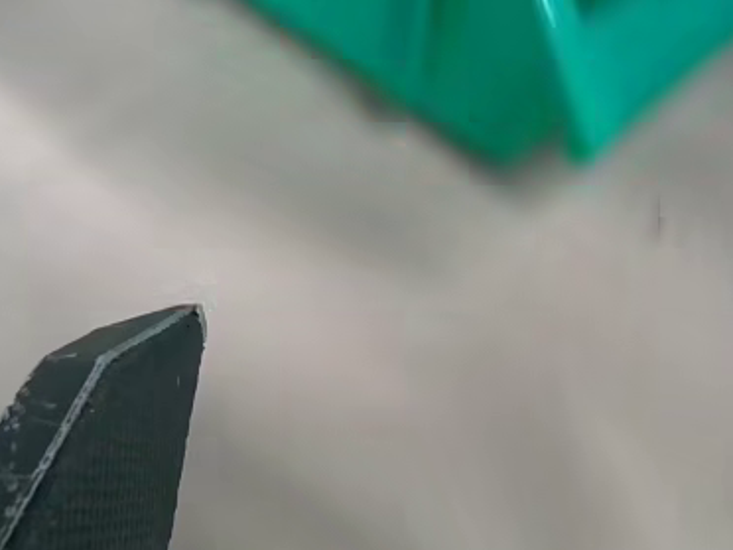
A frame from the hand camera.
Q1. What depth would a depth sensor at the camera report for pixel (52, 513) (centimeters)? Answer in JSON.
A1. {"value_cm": 6.2}

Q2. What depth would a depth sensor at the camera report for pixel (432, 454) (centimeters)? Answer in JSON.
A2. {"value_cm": 15.5}

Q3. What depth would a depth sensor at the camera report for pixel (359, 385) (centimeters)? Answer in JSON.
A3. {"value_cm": 16.5}

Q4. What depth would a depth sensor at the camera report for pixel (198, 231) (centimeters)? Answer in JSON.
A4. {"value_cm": 18.8}

